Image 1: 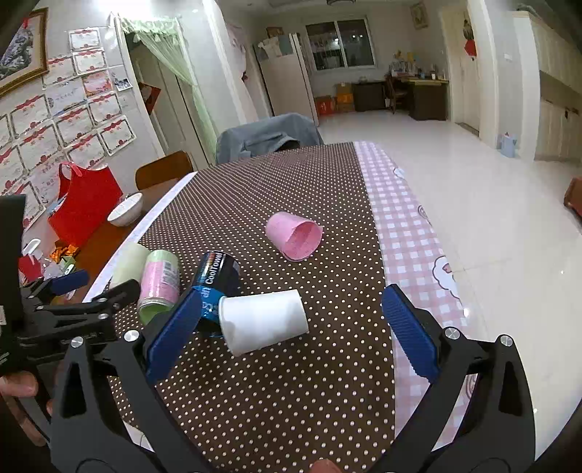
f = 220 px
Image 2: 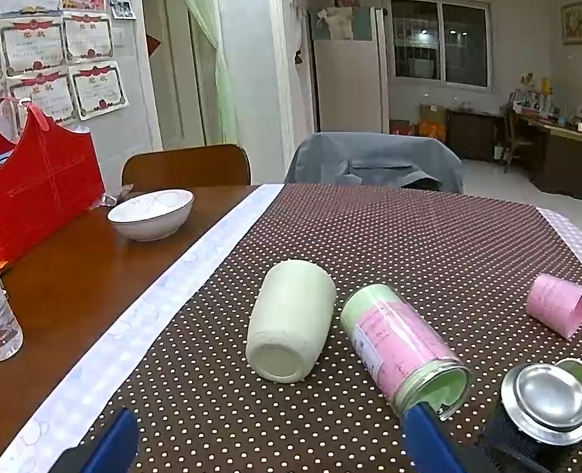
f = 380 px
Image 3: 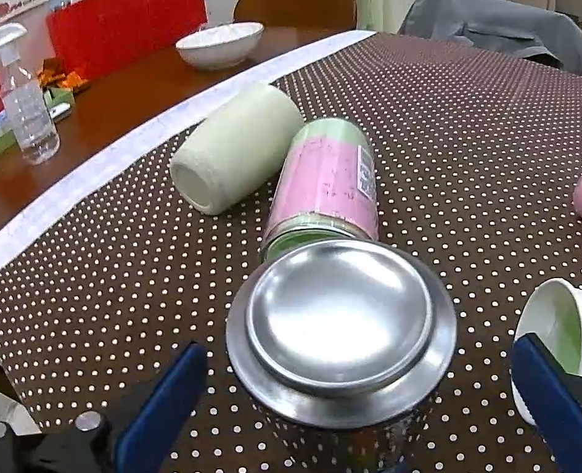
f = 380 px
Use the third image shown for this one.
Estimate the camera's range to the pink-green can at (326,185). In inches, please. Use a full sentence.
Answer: Looking through the camera, the pink-green can at (326,185) is about 8.6 in away.
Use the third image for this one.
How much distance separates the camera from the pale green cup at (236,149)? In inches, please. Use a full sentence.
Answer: The pale green cup at (236,149) is at a depth of 11.2 in.
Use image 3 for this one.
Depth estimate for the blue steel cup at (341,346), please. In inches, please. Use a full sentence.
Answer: The camera is separated from the blue steel cup at (341,346) by 3.5 in.
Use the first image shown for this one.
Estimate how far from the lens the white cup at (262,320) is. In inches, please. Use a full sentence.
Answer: The z-distance from the camera to the white cup at (262,320) is 8.4 in.
